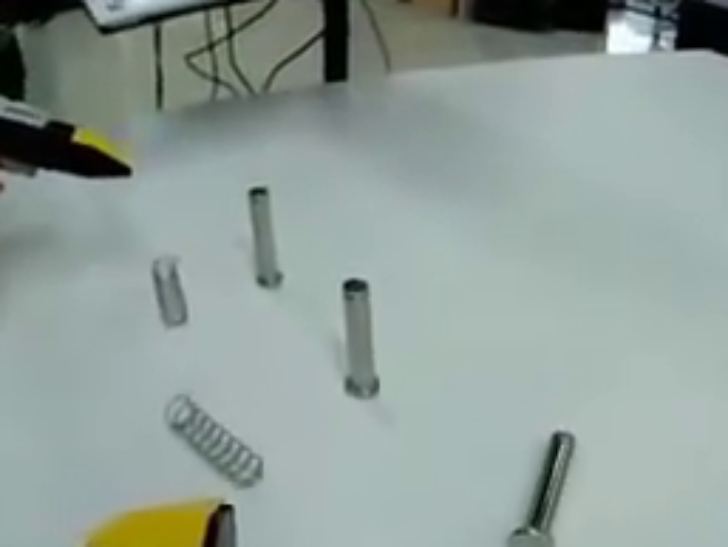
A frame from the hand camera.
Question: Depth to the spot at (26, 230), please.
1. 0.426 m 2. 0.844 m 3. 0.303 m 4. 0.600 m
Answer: 1

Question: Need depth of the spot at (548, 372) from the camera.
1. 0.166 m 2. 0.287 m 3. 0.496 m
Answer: 2

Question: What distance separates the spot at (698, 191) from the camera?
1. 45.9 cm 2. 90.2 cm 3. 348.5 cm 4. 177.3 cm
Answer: 1

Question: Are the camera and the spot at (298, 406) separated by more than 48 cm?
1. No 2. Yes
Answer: 1

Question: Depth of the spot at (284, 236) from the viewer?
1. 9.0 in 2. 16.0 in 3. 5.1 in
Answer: 2

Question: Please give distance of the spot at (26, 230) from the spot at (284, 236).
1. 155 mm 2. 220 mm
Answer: 2

